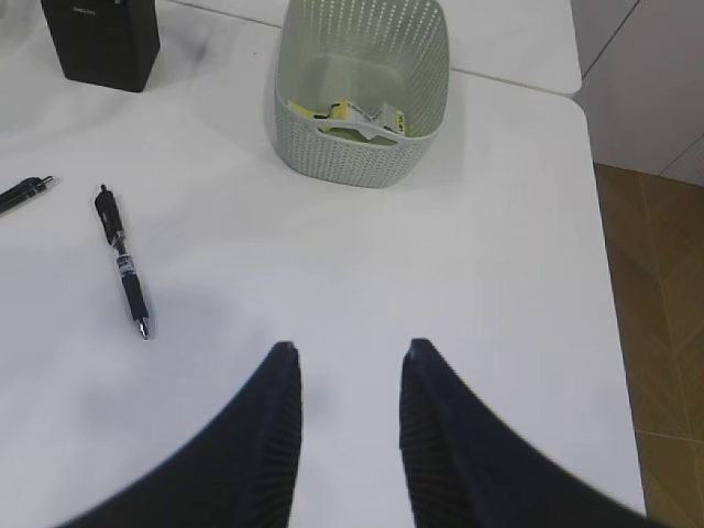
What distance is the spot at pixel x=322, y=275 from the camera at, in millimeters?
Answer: around 469 millimeters
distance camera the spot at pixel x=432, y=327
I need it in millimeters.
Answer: around 464 millimeters
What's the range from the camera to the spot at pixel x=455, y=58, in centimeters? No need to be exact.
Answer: around 65 centimeters
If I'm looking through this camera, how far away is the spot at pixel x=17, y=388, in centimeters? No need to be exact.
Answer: around 38 centimeters
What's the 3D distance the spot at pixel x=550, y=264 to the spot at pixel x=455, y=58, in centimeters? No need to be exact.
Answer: around 28 centimeters
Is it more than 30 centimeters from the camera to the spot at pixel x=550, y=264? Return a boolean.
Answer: true
